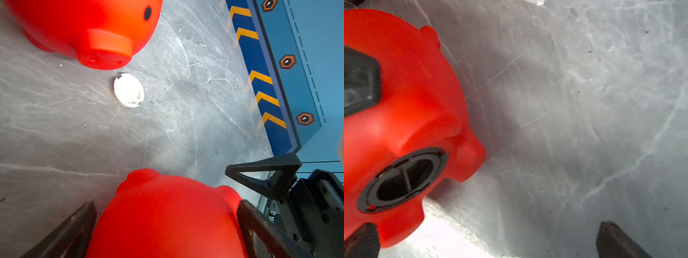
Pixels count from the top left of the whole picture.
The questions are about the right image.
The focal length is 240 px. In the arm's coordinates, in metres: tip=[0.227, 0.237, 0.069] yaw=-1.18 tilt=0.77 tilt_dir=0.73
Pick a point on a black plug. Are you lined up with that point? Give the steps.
Black plug: pixel (403, 180)
Spot straight below the gripper: (516, 211)
Offset right in the image ≈ -0.041 m
Offset up in the image ≈ 0.019 m
Image right, in the arm's axes = (cos(yaw), sin(yaw)) = (cos(-1.18), sin(-1.18)) = (0.381, -0.925)
Image up, in the arm's axes = (-sin(yaw), cos(yaw)) = (0.925, 0.381)
Move = offset right * image right + offset up * image up = -0.041 * (0.381, -0.925) + 0.019 * (0.925, 0.381) = (0.002, 0.045) m
Goal = tip + move = (0.227, 0.237) + (0.002, 0.045) = (0.229, 0.282) m
Distance to move = sqrt(0.002^2 + 0.045^2) = 0.045 m
Lined up (within 0.02 m)? 0.045 >= 0.02, so no
